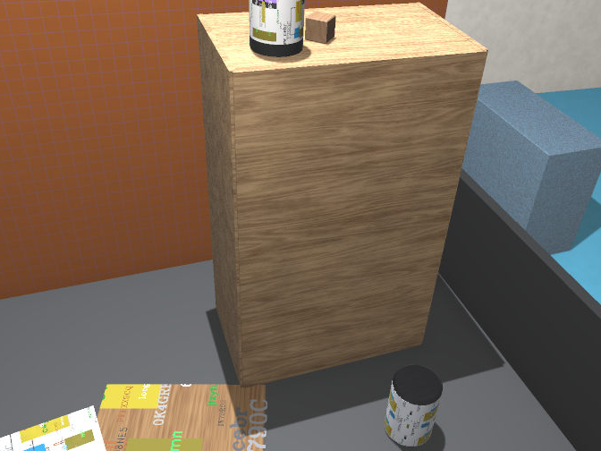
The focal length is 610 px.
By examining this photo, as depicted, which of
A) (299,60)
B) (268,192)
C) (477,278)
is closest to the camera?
(299,60)

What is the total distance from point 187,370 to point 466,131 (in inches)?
23.36

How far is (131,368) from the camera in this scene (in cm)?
103.7

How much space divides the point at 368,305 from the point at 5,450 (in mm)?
577

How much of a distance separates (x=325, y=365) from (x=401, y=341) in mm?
142

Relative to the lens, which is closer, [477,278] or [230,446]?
[230,446]

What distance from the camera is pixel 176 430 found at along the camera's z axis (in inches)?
37.12

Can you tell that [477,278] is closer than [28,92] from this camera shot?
No

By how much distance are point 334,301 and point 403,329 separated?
0.171 m

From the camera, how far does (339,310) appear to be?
0.970 metres

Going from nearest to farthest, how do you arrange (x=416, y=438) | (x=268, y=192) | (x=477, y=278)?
(x=268, y=192)
(x=416, y=438)
(x=477, y=278)

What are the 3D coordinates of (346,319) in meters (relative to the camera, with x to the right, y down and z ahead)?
(0.075, 0.151, 0.988)

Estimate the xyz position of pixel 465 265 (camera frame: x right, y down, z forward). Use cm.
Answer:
(31.3, 7.5, 115.1)

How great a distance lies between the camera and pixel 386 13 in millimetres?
868

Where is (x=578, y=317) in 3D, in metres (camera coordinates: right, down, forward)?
(0.404, 0.134, 0.877)

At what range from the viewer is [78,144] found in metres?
1.028

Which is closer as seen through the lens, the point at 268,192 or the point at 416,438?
the point at 268,192

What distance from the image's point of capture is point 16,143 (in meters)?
0.994

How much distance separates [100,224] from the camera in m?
1.131

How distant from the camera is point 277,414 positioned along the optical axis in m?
0.971

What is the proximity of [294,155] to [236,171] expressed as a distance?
0.248 ft

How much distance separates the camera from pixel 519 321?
1017mm

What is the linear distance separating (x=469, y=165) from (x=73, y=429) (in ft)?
6.784
